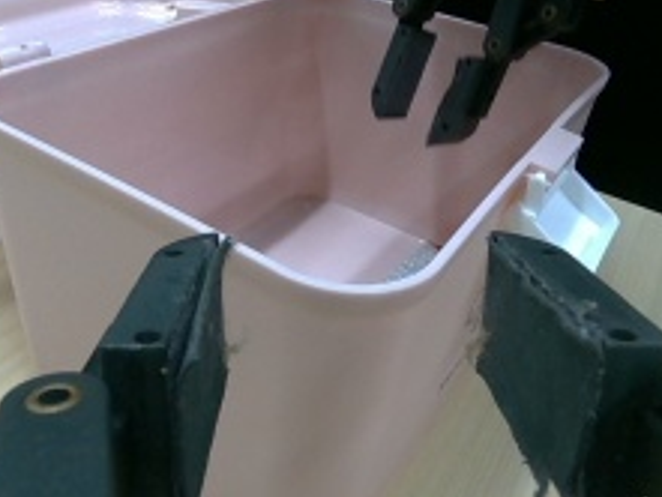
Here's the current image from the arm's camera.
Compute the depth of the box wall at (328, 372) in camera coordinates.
I'd say 155 mm.

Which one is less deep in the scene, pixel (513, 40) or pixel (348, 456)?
Pixel (348, 456), it seems.

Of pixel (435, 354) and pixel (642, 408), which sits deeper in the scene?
Looks like pixel (435, 354).

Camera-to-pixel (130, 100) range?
I'd estimate 257 mm.

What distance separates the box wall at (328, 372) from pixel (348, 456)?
That's roughly 36 mm.

